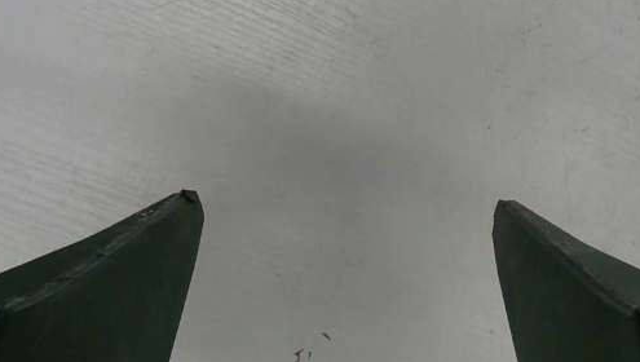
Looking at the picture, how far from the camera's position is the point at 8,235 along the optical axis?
236 mm

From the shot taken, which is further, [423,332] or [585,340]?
[423,332]

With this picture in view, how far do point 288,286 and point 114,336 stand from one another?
0.16 m

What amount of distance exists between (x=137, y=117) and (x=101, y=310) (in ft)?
0.48

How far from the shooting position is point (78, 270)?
0.317 feet

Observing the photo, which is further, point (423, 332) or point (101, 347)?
point (423, 332)

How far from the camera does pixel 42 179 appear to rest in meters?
0.23

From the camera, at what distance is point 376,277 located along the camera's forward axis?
26.7 centimetres

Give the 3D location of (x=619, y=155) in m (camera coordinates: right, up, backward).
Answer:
(0.155, 0.013, -0.276)

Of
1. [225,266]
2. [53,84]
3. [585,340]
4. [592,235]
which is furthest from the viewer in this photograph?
[592,235]

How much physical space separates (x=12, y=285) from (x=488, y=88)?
0.22 m

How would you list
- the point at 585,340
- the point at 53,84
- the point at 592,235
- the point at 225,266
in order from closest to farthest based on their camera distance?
the point at 585,340, the point at 53,84, the point at 225,266, the point at 592,235

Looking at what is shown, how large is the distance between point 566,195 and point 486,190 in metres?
0.04

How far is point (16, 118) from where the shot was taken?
0.23 metres

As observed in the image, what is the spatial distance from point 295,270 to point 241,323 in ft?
0.11

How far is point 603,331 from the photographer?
79 mm

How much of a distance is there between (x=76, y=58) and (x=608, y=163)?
25.2 centimetres

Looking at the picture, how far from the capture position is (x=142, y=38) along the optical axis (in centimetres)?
22.9

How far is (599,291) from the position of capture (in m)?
0.08

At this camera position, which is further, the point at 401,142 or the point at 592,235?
the point at 592,235

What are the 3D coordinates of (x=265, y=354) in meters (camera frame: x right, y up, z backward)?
(-0.024, -0.080, -0.266)

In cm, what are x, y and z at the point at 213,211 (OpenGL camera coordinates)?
(-4.5, -1.3, -24.8)

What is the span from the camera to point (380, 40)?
0.802 ft
